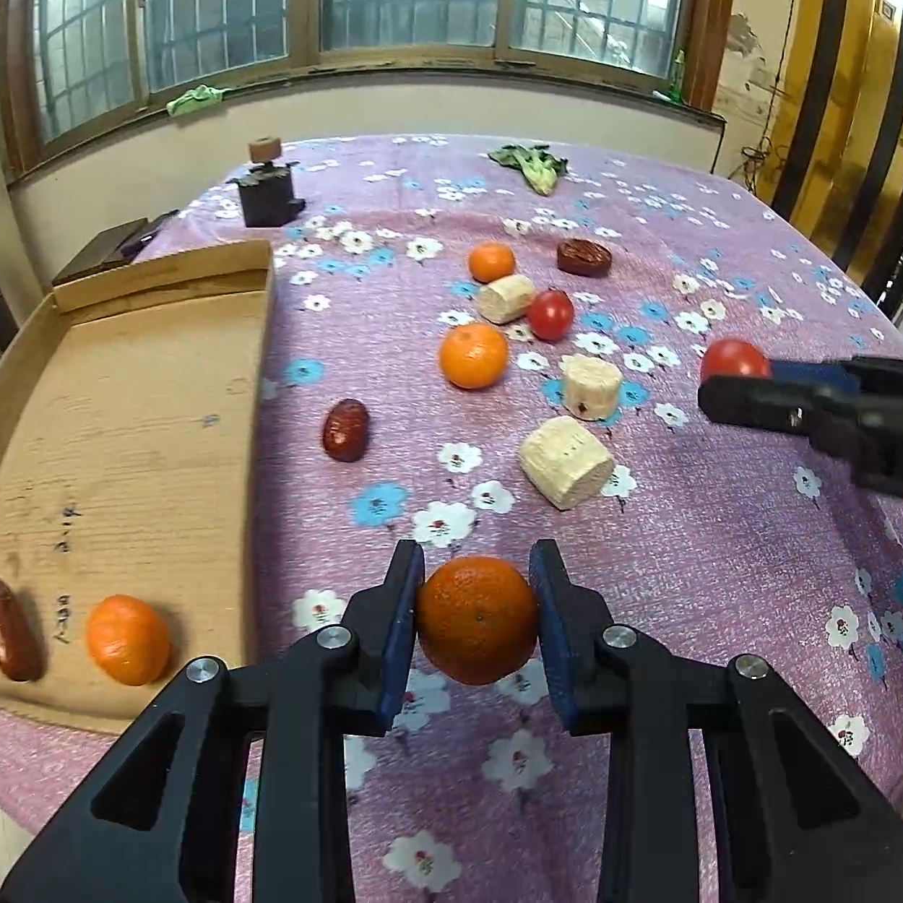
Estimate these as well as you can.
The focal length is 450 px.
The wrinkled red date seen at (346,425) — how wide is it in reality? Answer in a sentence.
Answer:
Measured across, the wrinkled red date seen at (346,425) comes to 2.1 cm.
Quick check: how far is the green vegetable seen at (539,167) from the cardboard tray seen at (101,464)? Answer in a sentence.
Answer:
The Euclidean distance from the green vegetable seen at (539,167) to the cardboard tray seen at (101,464) measures 53.4 cm.
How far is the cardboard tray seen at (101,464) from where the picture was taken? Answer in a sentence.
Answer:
In this image, the depth of the cardboard tray seen at (101,464) is roughly 17.2 cm.
